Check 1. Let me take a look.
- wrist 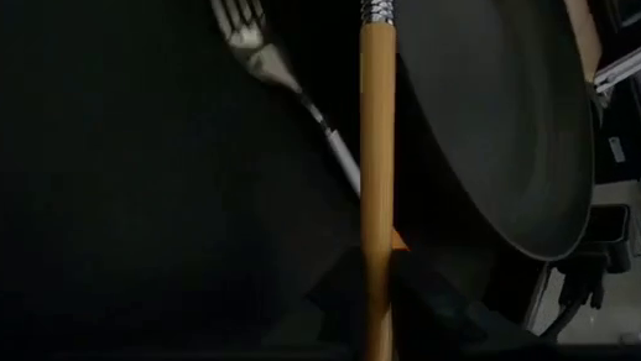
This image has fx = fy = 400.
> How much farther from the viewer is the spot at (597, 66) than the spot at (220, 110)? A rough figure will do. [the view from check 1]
The spot at (597, 66) is farther by 422 mm.
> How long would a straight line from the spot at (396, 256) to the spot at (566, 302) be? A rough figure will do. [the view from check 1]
238 mm
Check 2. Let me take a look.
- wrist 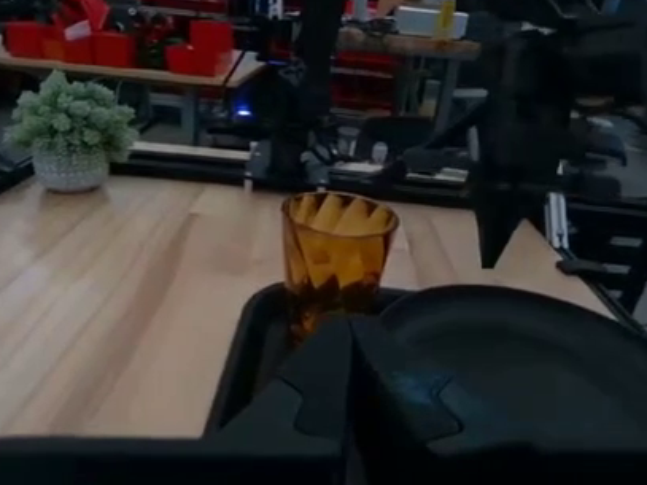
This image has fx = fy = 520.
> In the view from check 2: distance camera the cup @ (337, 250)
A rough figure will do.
Estimated at 387 mm.
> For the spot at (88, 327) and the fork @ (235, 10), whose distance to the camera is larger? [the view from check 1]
The more distant is the fork @ (235, 10).
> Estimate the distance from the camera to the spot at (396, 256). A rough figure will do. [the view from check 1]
96 mm or so.
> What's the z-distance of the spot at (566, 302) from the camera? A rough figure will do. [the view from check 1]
Around 265 mm.
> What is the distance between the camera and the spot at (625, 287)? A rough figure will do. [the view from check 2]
Roughly 811 mm.
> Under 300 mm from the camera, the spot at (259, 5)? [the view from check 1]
yes
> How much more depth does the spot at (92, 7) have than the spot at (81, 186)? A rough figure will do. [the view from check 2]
My estimate is 1774 mm.
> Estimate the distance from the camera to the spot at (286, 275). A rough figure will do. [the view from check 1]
About 136 mm.
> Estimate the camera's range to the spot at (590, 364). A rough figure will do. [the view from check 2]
Close to 432 mm.
